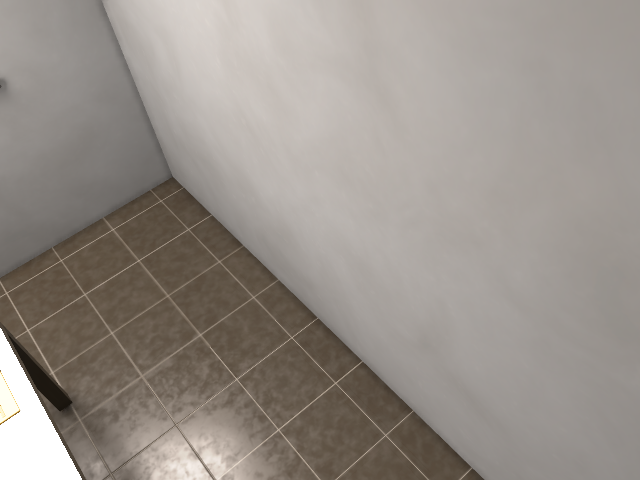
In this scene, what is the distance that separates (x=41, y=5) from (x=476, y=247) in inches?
83.85

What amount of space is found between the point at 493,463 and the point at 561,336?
0.894m

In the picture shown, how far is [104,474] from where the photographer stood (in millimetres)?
2345

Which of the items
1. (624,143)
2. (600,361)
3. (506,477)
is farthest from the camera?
(506,477)

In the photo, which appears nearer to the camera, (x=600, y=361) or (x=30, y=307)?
(x=600, y=361)

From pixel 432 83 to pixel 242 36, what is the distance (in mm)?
764

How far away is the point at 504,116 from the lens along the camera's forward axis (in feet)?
3.547

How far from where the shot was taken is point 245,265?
295.6 cm

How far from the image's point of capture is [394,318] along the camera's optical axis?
2.007 m

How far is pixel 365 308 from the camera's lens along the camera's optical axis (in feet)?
7.120

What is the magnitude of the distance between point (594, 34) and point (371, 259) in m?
1.120

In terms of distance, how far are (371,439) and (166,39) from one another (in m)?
1.714

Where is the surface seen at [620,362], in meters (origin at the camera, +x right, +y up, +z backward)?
(0.603, -0.246, -1.205)

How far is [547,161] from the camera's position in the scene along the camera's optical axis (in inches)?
41.68

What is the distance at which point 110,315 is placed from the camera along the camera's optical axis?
284.8 centimetres

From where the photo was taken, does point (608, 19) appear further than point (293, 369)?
No

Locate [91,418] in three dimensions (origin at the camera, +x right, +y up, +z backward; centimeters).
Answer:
(-95.5, -74.6, -250.8)

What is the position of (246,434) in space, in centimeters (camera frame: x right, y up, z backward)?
(-29.2, -77.4, -238.7)

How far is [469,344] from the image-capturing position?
1.681 m

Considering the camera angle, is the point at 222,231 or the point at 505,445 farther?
the point at 222,231

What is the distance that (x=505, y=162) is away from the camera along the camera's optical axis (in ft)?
3.762

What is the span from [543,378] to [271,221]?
4.324 feet

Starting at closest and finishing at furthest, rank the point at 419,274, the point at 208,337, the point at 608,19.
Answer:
the point at 608,19
the point at 419,274
the point at 208,337
